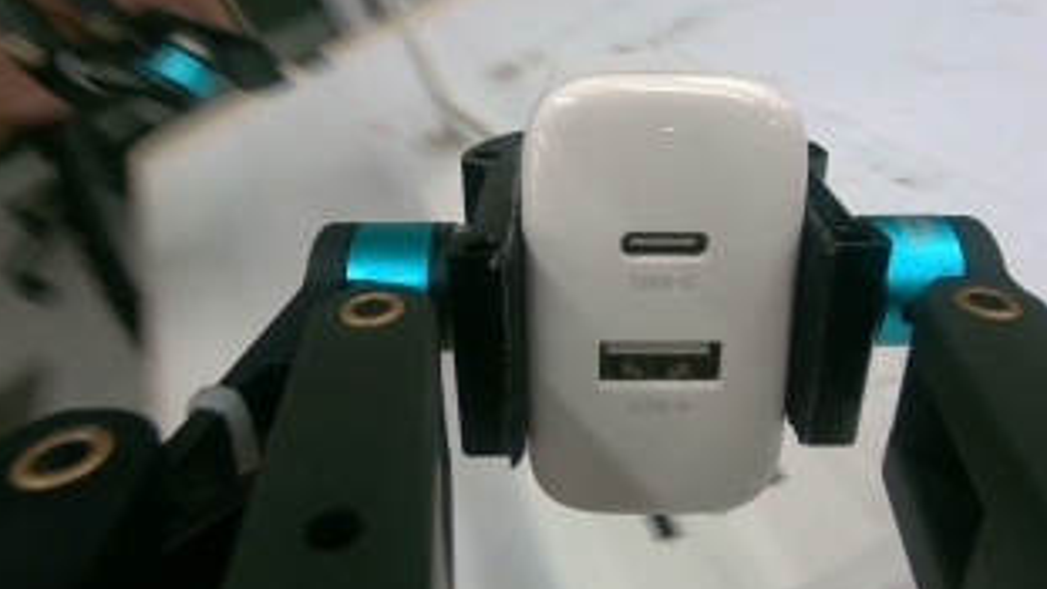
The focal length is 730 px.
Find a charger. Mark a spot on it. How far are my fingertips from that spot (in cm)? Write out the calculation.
Where the fingertips would meet: at (635, 274), depth ≈ 11.2 cm
Charger: at (664, 284), depth ≈ 9.1 cm
Ahead = object depth − fingertip depth = 9.1 − 11.2 = -2.1 cm
Right of the fingertips ≈ 0.2 cm
Down from the fingertips ≈ 0.0 cm
Straight-line distance = √(ahead² + right² + down²) = √((-2.1)² + 0.2² + 0.0²) = 2.1 cm
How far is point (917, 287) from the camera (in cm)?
8.8
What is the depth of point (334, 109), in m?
0.471
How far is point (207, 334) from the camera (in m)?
0.338
